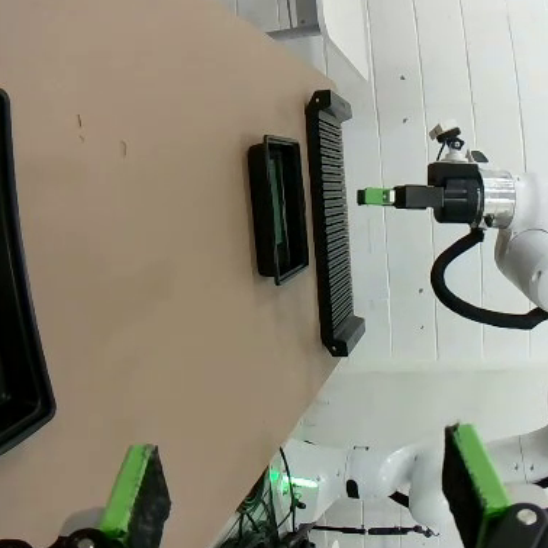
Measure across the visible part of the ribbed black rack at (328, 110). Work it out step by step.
Physical size: about 47.1 cm
Opposite edges: (326, 90), (343, 356)
Size in pixels = sqrt((343 - 326)^2 + (356 - 90)^2) = 267 px
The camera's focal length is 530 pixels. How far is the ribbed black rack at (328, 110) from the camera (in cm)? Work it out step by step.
Depth = focal length * physical size / size in pixels = 530 * 47.1 / 267 = 93.5 cm
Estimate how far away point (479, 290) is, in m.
2.040
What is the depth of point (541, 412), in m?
2.016
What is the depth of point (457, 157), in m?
0.718
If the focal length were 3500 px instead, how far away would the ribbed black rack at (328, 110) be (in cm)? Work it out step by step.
Depth = focal length * physical size / size in pixels = 3500 * 47.1 / 267 = 617.4 cm
